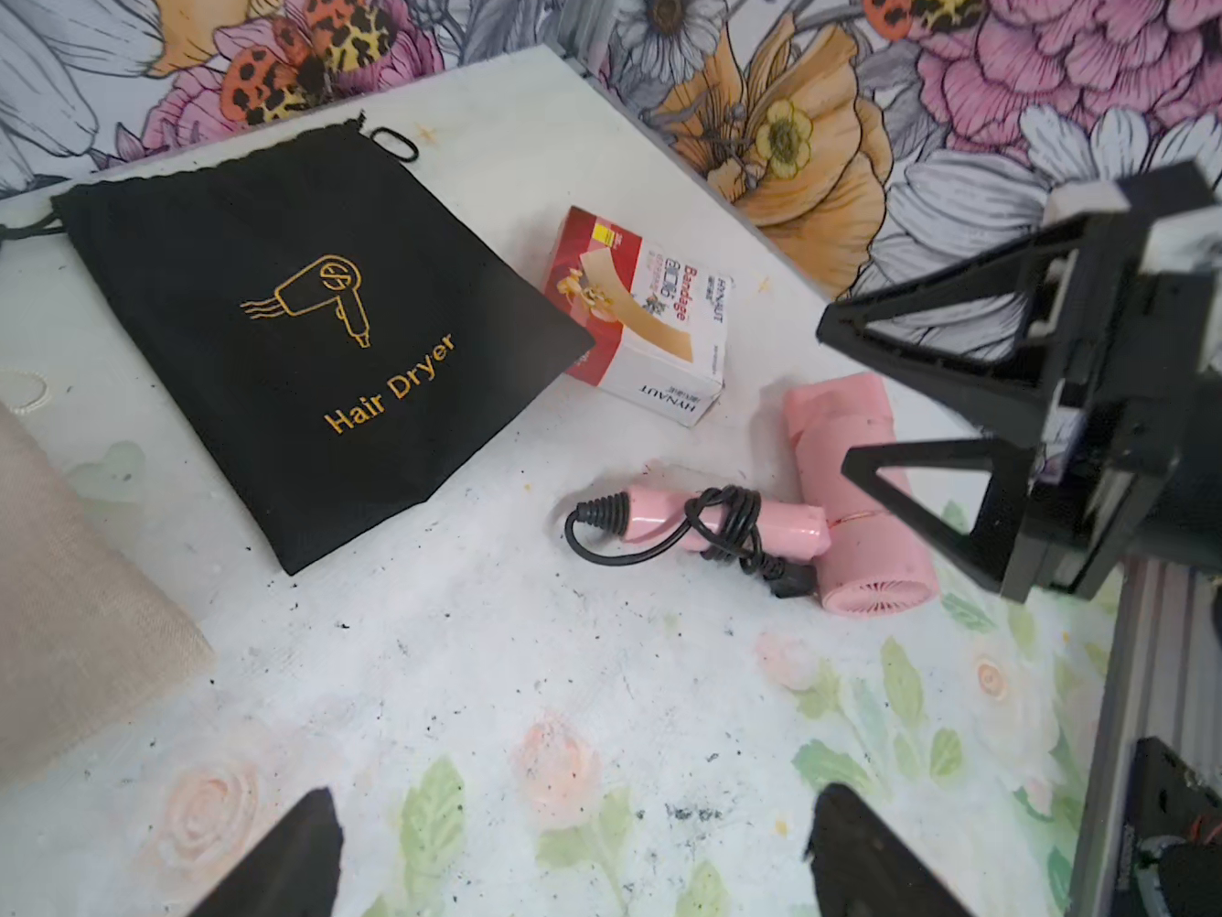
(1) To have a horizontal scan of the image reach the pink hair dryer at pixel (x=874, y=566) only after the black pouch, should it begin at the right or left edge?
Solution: left
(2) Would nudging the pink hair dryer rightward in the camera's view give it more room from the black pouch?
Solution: yes
